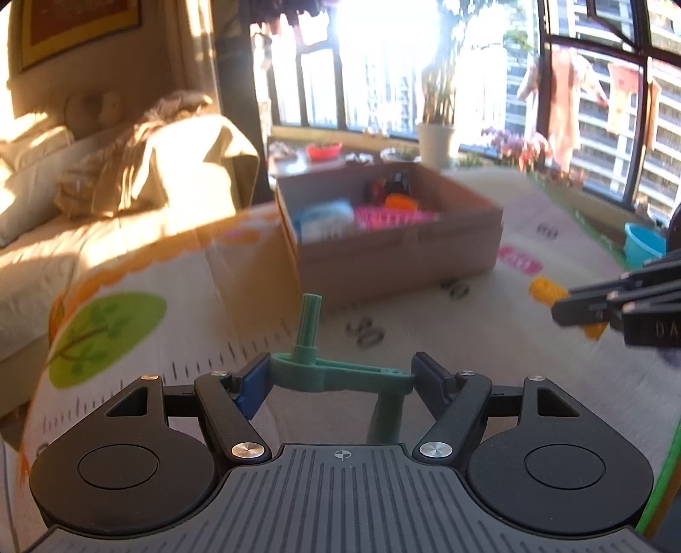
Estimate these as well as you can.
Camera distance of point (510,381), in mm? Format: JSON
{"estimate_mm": 193}
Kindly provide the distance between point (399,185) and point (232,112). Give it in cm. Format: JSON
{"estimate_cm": 120.6}
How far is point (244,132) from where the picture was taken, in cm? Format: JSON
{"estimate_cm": 134.8}
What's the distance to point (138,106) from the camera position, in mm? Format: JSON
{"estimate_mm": 1088}
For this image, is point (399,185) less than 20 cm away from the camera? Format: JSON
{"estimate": false}
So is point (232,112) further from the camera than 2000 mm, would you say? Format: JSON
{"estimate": false}
